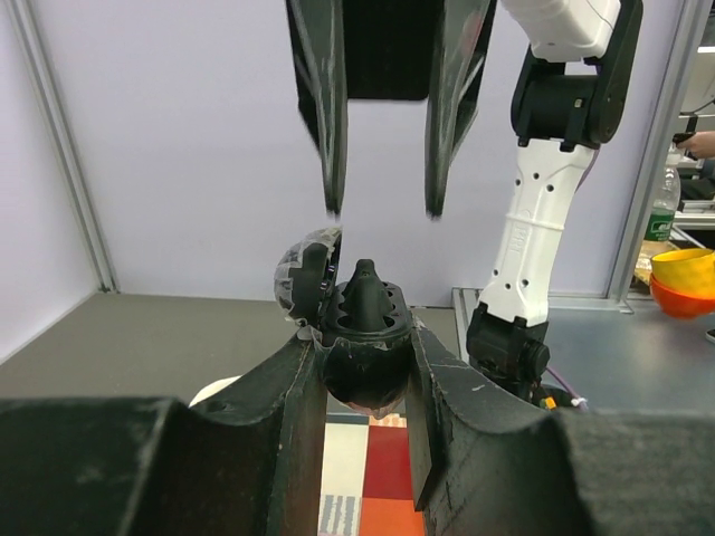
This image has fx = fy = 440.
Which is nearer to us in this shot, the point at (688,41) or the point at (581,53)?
The point at (581,53)
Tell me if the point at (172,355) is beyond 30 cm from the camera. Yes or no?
Yes
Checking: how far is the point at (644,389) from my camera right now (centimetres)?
60.6 cm
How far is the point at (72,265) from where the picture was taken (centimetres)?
84.9 cm
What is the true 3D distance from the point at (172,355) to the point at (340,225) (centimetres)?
36.5 cm
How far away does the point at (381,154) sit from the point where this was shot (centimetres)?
75.9 cm
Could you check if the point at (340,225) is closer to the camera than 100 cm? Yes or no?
Yes
